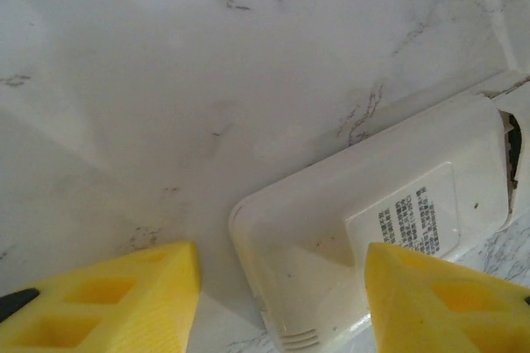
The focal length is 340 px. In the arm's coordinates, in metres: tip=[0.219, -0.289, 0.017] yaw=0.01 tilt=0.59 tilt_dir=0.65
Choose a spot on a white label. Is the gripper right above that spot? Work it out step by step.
White label: at (415, 218)
Where the gripper would land: (282, 258)
Error right in the image ≈ 0.038 m
Error up in the image ≈ 0.010 m
Image right, in the arm's axes = (cos(yaw), sin(yaw)) = (cos(0.01), sin(0.01)) = (1.000, 0.010)
Image up, in the arm's axes = (-sin(yaw), cos(yaw)) = (-0.010, 1.000)
Move = error right × image right + error up × image up = 0.038 × (1.000, 0.010) + 0.010 × (-0.010, 1.000) = (0.038, 0.010) m
New position = tip + move = (0.219, -0.289) + (0.038, 0.010) = (0.257, -0.279) m
Distance to move = √(0.038² + 0.010²) = 0.039 m
Lined up (within 0.02 m)? 0.039 ≥ 0.02, so no
